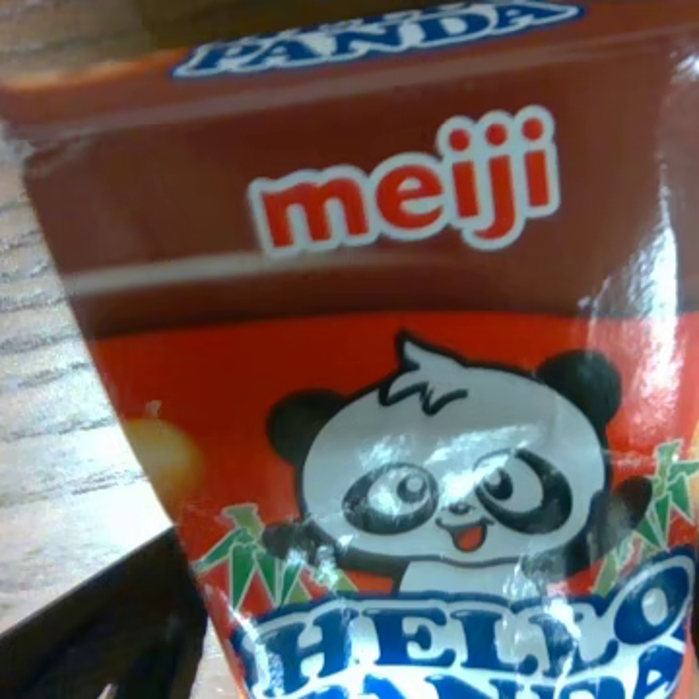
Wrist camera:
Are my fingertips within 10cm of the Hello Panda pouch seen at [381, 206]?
Yes
